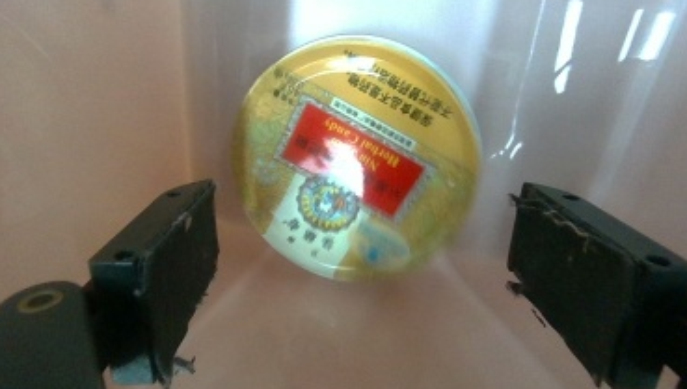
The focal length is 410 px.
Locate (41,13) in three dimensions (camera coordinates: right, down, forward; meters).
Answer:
(-0.093, -0.056, 0.118)

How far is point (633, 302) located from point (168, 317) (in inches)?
3.09

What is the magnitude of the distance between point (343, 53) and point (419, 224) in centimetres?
5.2

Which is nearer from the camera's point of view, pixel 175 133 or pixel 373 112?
pixel 373 112

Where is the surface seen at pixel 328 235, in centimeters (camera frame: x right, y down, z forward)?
(-0.5, 1.2, 12.2)

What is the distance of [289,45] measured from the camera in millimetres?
124

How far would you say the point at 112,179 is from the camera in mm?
147

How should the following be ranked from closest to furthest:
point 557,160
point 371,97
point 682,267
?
point 682,267, point 371,97, point 557,160

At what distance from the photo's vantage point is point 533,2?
0.376 feet

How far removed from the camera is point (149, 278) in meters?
0.07

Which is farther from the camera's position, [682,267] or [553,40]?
[553,40]

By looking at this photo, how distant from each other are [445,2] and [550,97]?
0.04 meters

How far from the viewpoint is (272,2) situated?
4.66 inches

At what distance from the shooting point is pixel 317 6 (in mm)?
118

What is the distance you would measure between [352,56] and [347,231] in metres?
0.05

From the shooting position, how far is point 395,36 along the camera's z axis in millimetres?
120

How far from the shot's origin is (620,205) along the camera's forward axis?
0.457 ft

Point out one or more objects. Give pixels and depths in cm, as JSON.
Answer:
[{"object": "tin", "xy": [358, 155], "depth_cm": 11.1}]
